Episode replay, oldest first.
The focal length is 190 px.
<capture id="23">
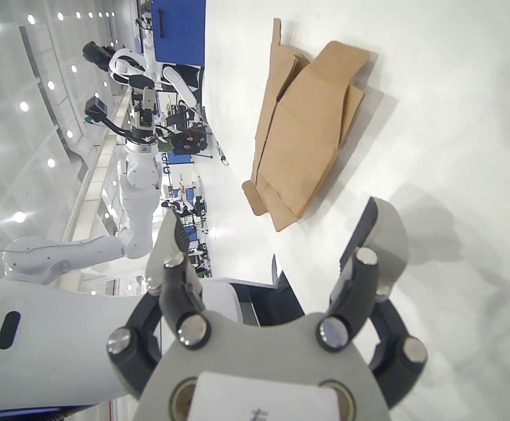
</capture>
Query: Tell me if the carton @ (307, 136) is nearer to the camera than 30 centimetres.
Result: Yes.
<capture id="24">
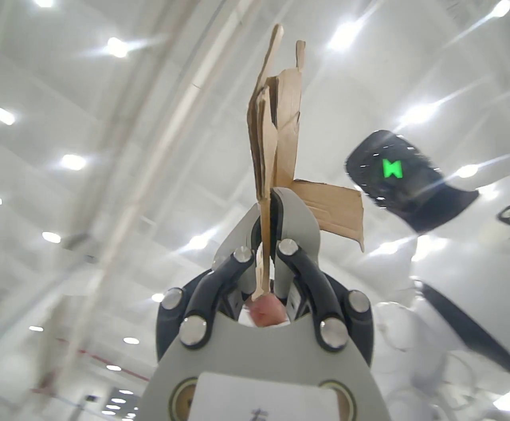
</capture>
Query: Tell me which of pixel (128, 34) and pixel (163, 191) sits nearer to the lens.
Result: Pixel (128, 34).
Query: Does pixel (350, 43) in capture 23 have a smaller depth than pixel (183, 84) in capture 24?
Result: Yes.
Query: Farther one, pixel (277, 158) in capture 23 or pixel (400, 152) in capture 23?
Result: Pixel (277, 158) in capture 23.
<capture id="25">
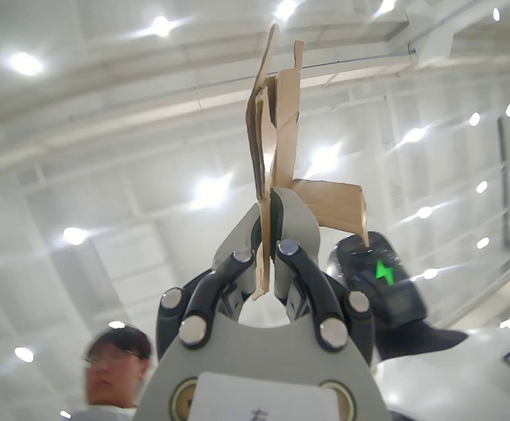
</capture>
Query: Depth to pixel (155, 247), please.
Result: 380.5 centimetres.
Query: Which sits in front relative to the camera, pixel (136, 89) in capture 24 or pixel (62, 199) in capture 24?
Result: Pixel (136, 89) in capture 24.
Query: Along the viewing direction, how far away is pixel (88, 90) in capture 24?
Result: 300.6 centimetres.
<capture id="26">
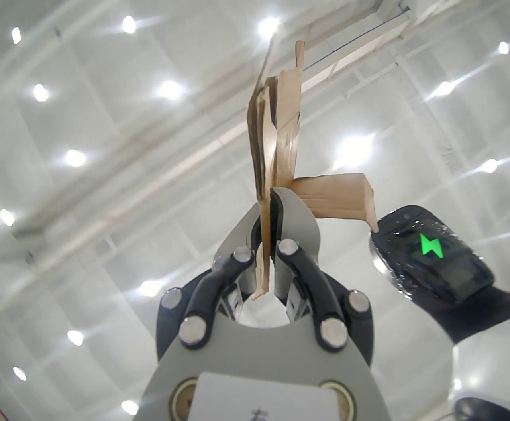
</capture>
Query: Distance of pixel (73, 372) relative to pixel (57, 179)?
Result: 409.8 centimetres.
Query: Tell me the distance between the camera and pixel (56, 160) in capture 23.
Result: 429.2 centimetres.
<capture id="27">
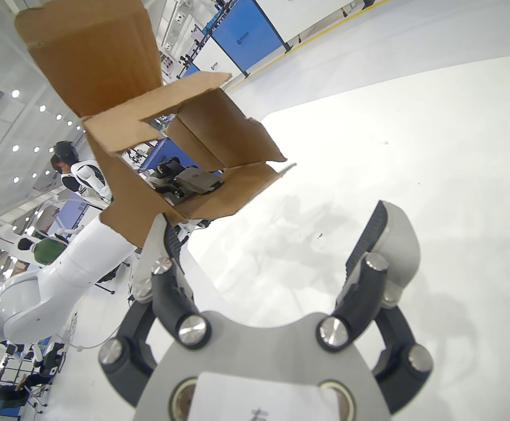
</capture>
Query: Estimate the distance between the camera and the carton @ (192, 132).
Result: 19.7 centimetres.
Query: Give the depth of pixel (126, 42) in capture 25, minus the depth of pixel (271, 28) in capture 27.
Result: -58.0 centimetres.
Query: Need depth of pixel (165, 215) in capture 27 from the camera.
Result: 11.3 centimetres.
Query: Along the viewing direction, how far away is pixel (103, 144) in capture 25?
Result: 345.8 centimetres.
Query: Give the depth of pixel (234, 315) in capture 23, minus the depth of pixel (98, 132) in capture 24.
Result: -295.7 centimetres.
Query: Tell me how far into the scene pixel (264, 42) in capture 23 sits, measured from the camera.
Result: 24.5 centimetres.
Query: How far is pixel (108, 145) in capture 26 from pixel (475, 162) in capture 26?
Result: 704.5 centimetres.
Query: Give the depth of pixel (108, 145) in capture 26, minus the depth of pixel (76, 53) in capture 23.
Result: -93.3 centimetres.
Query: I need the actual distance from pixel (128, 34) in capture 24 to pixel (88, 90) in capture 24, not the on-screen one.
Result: 117.7 centimetres.
